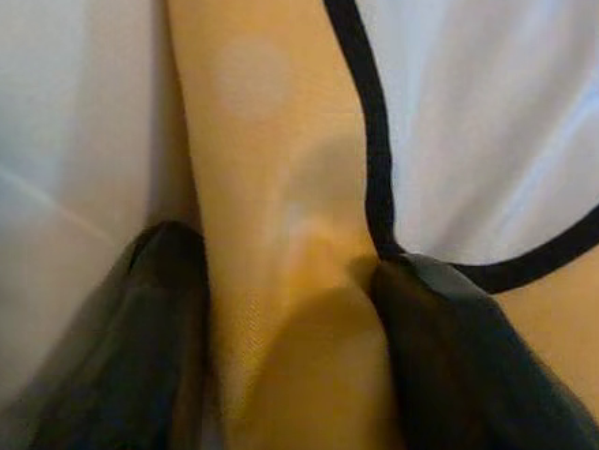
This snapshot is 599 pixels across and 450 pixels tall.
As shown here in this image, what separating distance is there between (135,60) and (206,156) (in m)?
0.02

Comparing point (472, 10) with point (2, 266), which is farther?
point (472, 10)

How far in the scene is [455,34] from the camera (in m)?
0.12

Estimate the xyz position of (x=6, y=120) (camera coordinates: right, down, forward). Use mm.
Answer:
(-41, -15, 74)

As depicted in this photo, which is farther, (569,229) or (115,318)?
(569,229)

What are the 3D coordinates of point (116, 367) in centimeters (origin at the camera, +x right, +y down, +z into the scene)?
(-2.0, 1.5, 5.8)

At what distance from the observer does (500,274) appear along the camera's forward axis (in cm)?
11.9

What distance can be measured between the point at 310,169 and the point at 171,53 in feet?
0.10

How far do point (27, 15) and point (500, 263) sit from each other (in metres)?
0.10

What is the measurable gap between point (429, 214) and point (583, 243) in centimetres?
4.0

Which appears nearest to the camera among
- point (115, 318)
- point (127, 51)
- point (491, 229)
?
point (115, 318)

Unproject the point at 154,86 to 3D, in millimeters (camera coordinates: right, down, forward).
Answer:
(-23, -22, 88)

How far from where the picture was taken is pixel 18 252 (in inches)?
2.89

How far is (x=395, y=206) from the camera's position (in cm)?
10.5

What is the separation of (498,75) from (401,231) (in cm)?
4.6

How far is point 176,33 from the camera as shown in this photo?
0.09m

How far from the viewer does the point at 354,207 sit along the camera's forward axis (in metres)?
0.09

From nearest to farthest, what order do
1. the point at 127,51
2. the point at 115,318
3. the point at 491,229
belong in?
the point at 115,318 < the point at 127,51 < the point at 491,229

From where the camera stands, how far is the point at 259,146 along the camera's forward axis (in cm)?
8.2

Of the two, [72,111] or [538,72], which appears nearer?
[72,111]

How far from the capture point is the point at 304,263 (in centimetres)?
8.5

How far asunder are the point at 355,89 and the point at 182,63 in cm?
2.8

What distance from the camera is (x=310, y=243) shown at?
0.281 ft
